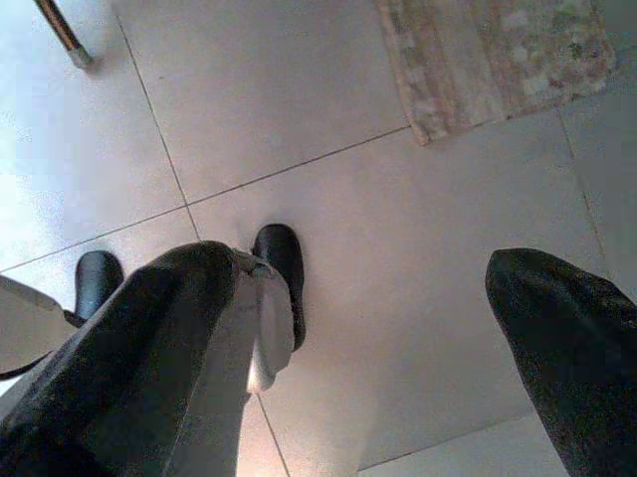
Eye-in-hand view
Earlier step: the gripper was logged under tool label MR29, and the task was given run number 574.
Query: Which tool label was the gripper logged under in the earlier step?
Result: MR29
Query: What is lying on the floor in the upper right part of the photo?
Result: A patterned rug or mat
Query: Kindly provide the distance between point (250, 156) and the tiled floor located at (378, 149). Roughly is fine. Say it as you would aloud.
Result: one hundred ninety-one millimetres
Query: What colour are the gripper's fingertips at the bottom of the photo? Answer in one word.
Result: Black
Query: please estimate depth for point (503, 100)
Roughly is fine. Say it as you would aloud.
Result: six hundred two millimetres
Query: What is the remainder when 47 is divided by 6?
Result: The remainder is 5, because 6 times 7 is 42 and 47 minus 42 is 5.
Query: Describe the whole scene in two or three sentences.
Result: The camera looks down at a pale floor of large square tiles, with dark gripper fingers reaching in from the lower left and lower right. A person's dark shoes can be seen at the left, partly hidden by the gripper. A patterned mat lies at the upper right, and the end of a thin metal leg or pole shows at the upper left.
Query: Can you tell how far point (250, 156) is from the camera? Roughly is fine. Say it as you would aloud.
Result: five hundred ninety-five millimetres
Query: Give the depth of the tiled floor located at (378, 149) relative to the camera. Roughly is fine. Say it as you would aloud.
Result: six hundred millimetres
